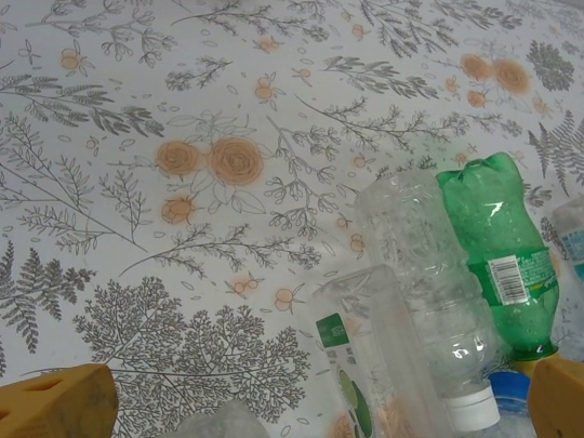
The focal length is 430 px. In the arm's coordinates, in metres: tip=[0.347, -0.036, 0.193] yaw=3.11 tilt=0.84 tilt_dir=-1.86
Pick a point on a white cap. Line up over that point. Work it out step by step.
White cap: at (473, 411)
Where the gripper would land: (241, 387)
Offset right in the picture: about 0.135 m
Offset up in the picture: about -0.015 m
Picture right, in the arm's axes = (cos(yaw), sin(yaw)) = (cos(3.11), sin(3.11)) = (-1.000, 0.032)
Picture up, in the arm's axes = (-sin(yaw), cos(yaw)) = (-0.032, -1.000)
Move = offset right * picture right + offset up * picture up = 0.135 * (-1.000, 0.032) + (-0.015) * (-0.032, -1.000) = (-0.135, 0.019) m
New position = tip + move = (0.347, -0.036) + (-0.135, 0.019) = (0.212, -0.017) m
Distance to move = sqrt((-0.135)^2 + 0.019^2) = 0.136 m
Lined up already (within 0.02 m)? 0.136 >= 0.02, so no
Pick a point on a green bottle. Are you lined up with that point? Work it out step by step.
Green bottle: at (499, 236)
Where the gripper would land: (241, 387)
Offset right in the picture: about 0.161 m
Offset up in the picture: about 0.093 m
Picture right, in the arm's axes = (cos(yaw), sin(yaw)) = (cos(3.11), sin(3.11)) = (-1.000, 0.032)
Picture up, in the arm's axes = (-sin(yaw), cos(yaw)) = (-0.032, -1.000)
Move = offset right * picture right + offset up * picture up = 0.161 * (-1.000, 0.032) + 0.093 * (-0.032, -1.000) = (-0.164, -0.088) m
New position = tip + move = (0.347, -0.036) + (-0.164, -0.088) = (0.183, -0.124) m
Distance to move = sqrt((-0.164)^2 + (-0.088)^2) = 0.186 m
Lined up (within 0.02 m)? 0.186 >= 0.02, so no
